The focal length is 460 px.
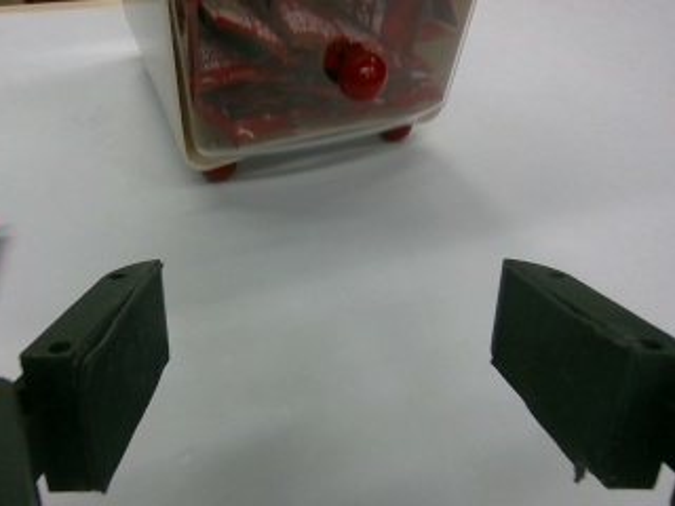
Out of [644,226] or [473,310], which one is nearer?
[473,310]

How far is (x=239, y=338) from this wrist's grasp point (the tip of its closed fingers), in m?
0.053

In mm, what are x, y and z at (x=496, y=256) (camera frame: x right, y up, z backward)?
(64, -1, -191)

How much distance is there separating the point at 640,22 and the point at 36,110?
0.449 metres

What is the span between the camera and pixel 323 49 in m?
0.172

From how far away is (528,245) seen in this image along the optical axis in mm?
197

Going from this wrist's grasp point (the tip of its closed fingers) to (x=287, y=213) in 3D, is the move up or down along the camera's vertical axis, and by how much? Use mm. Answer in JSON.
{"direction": "up", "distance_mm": 24}

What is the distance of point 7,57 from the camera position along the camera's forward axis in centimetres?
26.7

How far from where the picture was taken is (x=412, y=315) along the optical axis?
0.166 m

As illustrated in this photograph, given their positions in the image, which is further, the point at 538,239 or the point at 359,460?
the point at 538,239

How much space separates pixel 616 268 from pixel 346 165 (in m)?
0.121

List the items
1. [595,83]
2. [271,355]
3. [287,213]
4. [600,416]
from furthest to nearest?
[595,83] → [287,213] → [271,355] → [600,416]

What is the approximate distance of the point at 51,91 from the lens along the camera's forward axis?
0.799 ft

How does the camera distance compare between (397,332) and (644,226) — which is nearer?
(397,332)

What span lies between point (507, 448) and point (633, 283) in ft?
0.312

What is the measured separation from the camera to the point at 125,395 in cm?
7.5

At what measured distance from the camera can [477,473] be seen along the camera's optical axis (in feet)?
0.430

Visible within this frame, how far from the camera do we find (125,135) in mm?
222

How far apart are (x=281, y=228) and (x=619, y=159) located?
0.600 ft

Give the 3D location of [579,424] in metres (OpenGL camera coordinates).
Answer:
(0.039, -0.028, -0.078)

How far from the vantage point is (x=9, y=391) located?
0.192ft

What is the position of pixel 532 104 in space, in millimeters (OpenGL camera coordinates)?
(115, 88, -282)

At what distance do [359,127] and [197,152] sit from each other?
0.070 metres

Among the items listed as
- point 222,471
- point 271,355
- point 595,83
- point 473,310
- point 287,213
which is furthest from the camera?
point 595,83

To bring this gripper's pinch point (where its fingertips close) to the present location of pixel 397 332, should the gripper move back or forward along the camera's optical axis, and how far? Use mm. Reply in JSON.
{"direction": "forward", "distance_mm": 46}

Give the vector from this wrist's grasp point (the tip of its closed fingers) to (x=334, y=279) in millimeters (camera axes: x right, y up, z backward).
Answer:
(-1, -2, -59)

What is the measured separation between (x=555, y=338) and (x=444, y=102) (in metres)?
0.157
